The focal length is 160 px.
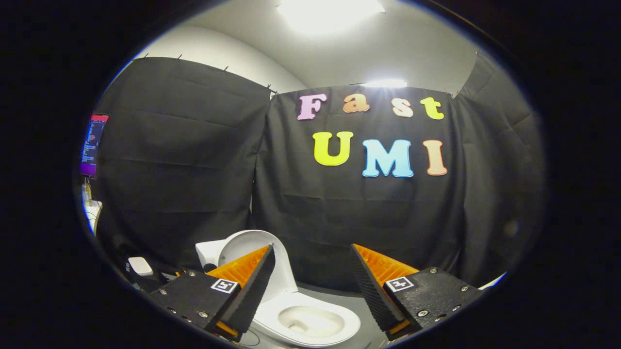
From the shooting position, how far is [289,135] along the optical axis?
1.354 meters

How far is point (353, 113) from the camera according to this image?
1260mm

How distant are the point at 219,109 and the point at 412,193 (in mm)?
1700

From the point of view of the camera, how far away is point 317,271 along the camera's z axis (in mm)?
1011

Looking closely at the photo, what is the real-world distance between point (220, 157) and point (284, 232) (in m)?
0.870

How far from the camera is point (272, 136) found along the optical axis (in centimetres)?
139.7

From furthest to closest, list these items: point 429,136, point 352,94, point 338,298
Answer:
1. point 352,94
2. point 429,136
3. point 338,298

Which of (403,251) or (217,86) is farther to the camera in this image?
(217,86)

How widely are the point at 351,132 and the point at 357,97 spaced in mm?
487

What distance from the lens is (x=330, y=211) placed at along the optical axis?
42.94 inches

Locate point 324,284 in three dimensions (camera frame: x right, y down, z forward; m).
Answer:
(0.066, 0.908, 0.967)

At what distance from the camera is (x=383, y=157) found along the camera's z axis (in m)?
1.068

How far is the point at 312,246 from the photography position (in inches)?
41.95

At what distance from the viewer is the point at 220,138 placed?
3.628 feet

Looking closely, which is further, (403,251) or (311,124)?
(311,124)

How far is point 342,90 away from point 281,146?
0.916m

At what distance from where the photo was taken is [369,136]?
3.778ft

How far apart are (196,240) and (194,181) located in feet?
1.684

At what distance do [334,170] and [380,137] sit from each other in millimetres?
475

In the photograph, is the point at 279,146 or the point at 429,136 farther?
the point at 279,146

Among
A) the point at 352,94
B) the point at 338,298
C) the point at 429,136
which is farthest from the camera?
the point at 352,94

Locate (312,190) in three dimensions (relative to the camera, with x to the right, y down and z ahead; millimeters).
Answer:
(-22, 78, 1176)

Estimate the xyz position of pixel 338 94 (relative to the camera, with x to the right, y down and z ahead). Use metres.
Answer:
(0.234, -1.003, 1.368)
